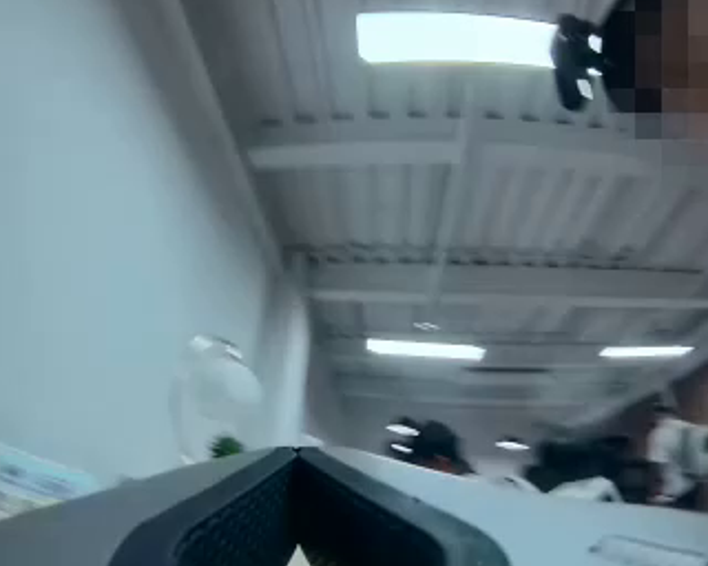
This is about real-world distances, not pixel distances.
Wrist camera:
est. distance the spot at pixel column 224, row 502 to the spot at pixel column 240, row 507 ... 7 mm
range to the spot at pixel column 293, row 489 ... 92 mm
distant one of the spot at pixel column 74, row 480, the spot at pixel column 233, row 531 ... the spot at pixel column 74, row 480
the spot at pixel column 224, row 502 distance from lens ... 67 mm
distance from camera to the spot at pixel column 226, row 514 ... 66 mm
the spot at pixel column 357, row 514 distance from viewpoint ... 76 mm
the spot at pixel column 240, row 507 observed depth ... 72 mm
